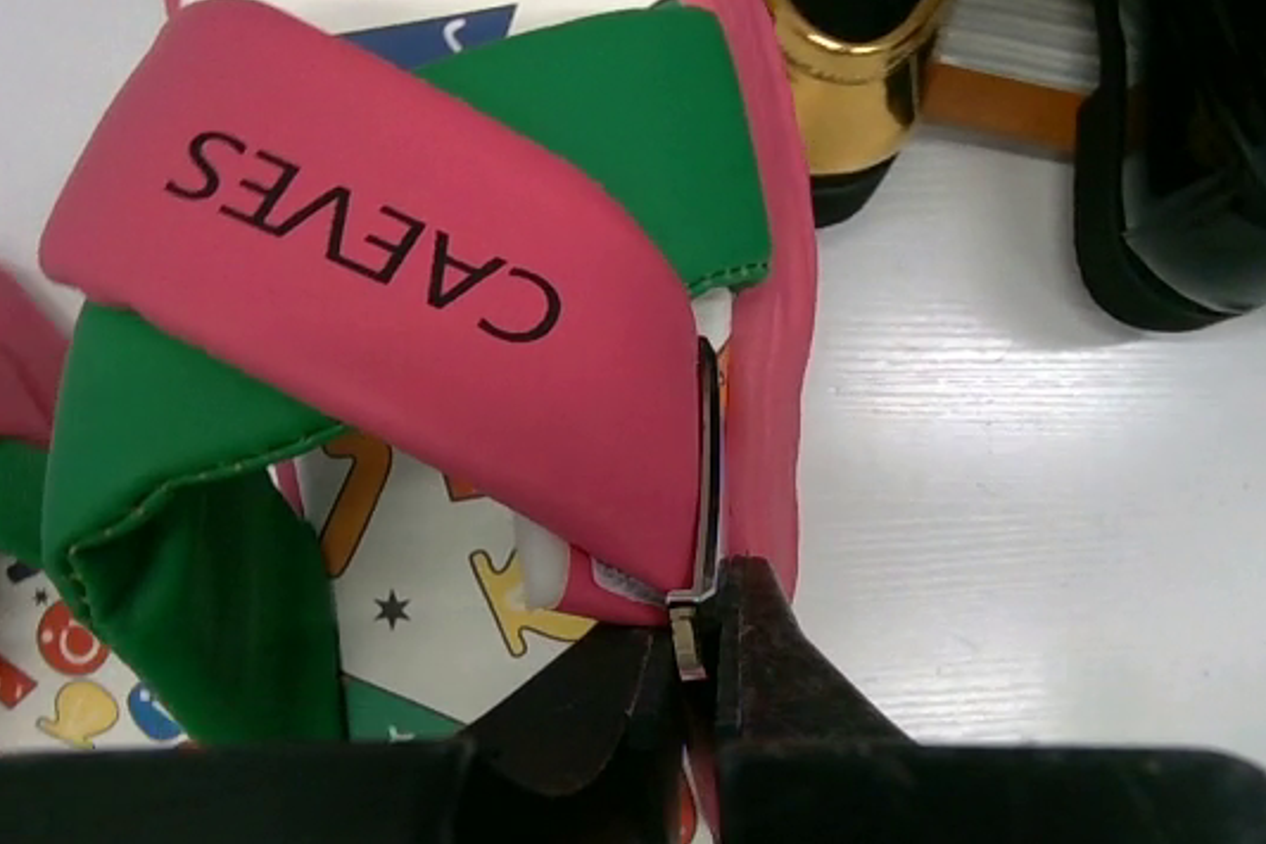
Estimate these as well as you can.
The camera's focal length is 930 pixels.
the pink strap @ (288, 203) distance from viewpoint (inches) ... 4.2
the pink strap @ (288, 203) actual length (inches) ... 3.1
